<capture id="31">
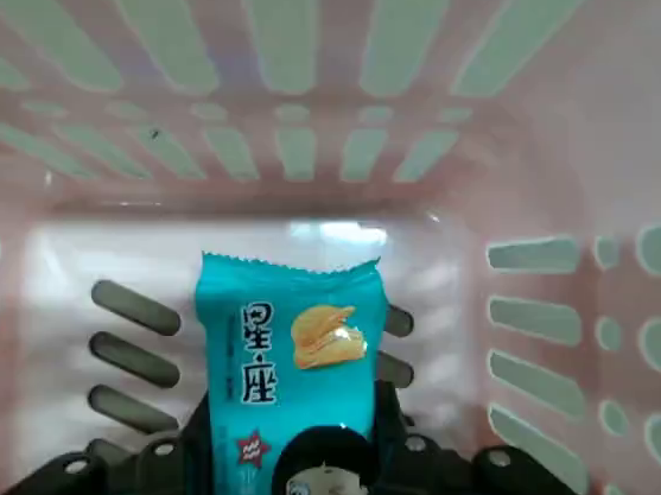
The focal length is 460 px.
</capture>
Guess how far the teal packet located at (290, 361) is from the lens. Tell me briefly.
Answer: I'd estimate 12.0 cm.
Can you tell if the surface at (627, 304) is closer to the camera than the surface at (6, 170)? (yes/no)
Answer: Yes.
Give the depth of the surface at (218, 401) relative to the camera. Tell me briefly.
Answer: Estimated at 11.6 cm.
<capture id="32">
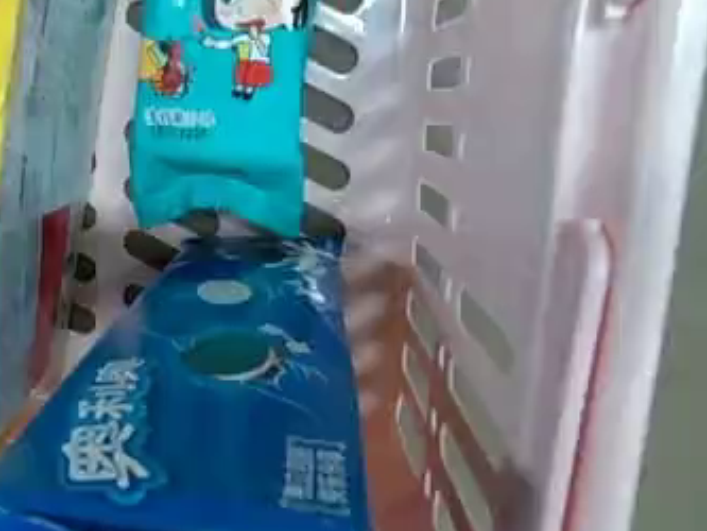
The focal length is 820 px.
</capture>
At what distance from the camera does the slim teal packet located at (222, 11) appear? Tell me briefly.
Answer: It's roughly 22.0 cm from the lens.
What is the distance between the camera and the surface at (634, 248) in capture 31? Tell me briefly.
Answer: It's roughly 8.7 cm from the lens.
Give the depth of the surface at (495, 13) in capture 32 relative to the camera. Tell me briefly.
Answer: Depth: 17.0 cm.
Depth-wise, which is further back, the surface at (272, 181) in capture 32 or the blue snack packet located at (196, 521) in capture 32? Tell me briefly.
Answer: Looks like the surface at (272, 181) in capture 32.
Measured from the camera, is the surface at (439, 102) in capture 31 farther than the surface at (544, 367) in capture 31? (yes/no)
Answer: No.
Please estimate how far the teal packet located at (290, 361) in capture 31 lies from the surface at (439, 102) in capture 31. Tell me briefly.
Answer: approx 7.3 cm
